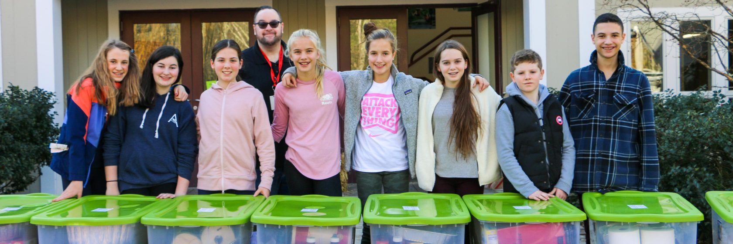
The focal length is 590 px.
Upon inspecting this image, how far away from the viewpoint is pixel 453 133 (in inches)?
124

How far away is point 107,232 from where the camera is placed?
103 inches

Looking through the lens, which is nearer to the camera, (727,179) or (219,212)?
(219,212)

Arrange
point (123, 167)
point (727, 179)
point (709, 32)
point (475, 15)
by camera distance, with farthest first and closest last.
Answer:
point (475, 15) > point (709, 32) > point (727, 179) > point (123, 167)

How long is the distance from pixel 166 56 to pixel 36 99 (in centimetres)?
308

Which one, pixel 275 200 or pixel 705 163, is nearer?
pixel 275 200

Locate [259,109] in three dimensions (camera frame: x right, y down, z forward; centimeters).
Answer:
(-58, -7, 319)

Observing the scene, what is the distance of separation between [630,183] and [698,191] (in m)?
1.39

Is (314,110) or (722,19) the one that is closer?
(314,110)

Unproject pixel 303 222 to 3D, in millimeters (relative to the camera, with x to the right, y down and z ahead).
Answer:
(-273, 441, 2572)

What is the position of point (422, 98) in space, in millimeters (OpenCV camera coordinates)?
(306, -128, 3238)

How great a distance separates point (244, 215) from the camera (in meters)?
2.63

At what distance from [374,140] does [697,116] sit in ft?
9.05

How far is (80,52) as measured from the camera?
685 centimetres

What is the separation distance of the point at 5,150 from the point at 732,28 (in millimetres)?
7082

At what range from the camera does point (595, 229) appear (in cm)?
272

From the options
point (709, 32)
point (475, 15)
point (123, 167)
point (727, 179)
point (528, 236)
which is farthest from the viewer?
point (475, 15)

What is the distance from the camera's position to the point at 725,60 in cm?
609

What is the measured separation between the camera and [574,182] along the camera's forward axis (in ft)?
10.6

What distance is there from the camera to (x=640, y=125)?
3096 millimetres

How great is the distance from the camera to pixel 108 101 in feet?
10.1

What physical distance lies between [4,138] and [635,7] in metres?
5.81

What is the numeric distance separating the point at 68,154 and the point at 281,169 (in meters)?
1.18
